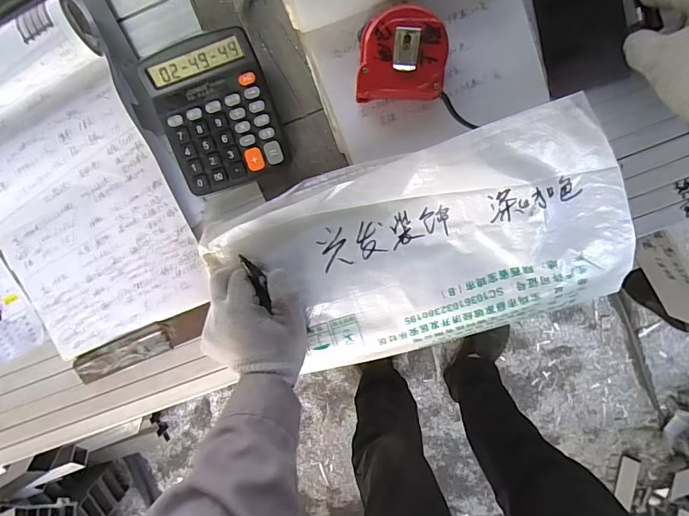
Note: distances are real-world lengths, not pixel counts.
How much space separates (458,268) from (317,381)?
2.627ft

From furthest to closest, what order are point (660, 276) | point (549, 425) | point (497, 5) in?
1. point (549, 425)
2. point (660, 276)
3. point (497, 5)

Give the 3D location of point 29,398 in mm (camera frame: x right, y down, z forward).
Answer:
(-392, 174, 530)

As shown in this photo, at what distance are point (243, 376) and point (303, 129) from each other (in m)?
0.271

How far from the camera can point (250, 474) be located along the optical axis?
35.1cm

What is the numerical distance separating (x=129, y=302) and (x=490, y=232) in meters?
0.408

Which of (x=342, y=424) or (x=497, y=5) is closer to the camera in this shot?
(x=497, y=5)

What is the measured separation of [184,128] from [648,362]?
1.227m

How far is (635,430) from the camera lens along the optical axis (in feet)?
3.754

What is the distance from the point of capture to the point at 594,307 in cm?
109.5

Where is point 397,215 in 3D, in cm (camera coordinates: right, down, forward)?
(5.7, -4.5, 45.5)

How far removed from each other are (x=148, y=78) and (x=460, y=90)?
0.316 m

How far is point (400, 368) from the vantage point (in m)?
1.130

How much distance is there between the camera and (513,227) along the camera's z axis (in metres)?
0.440

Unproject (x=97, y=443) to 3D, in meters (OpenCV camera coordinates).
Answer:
(-0.581, 0.436, 1.002)

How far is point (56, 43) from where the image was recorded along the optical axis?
40.9cm

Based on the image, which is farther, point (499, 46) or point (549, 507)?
point (549, 507)

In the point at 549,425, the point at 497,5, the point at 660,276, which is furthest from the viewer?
the point at 549,425

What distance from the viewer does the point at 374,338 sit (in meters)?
0.486

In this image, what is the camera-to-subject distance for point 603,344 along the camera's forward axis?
1107 millimetres

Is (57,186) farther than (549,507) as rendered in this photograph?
No

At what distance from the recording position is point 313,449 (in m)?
1.192
